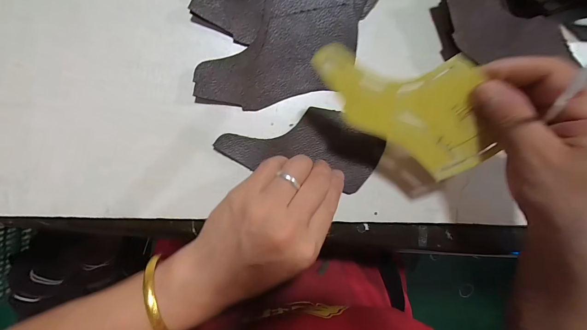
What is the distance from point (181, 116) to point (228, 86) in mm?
51

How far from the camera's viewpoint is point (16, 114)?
0.239m

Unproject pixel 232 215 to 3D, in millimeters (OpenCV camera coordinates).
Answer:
(-42, 35, 197)

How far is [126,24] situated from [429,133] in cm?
27.0

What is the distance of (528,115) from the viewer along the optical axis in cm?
17.6

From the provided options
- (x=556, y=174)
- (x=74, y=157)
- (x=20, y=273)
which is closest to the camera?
(x=556, y=174)

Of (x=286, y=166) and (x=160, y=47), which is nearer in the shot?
(x=286, y=166)

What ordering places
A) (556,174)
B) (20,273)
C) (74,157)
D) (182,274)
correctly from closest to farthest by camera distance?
(556,174) < (182,274) < (74,157) < (20,273)

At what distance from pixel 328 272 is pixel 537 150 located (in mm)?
234

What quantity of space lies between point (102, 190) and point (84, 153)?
3.5cm

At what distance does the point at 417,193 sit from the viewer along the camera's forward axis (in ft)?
0.871

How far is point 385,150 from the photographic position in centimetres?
26.1

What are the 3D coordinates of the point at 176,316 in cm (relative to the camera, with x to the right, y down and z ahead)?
(-8.0, 10.4, 19.3)

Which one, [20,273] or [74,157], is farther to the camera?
[20,273]

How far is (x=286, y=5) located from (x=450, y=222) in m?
0.249

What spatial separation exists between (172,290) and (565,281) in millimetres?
276

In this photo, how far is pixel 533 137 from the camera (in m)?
0.173

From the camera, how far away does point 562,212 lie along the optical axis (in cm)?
17.3

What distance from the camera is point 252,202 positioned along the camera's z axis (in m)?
0.194

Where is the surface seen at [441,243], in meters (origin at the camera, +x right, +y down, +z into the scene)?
(0.145, 0.077, 0.276)

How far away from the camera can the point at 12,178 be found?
23.9 cm

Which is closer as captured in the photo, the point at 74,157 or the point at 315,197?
the point at 315,197

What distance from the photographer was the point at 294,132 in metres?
0.256
